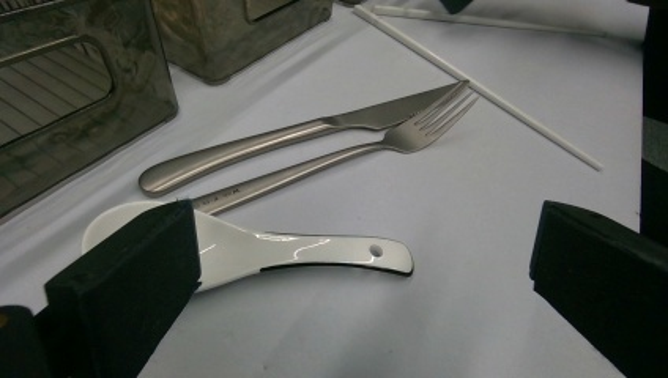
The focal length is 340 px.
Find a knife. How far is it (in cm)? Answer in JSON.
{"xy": [185, 169], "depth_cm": 18.0}
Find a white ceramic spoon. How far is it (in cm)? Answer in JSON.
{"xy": [240, 252], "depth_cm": 15.1}
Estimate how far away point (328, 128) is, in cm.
21.1
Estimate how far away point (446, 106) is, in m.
0.245
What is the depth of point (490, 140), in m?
0.226
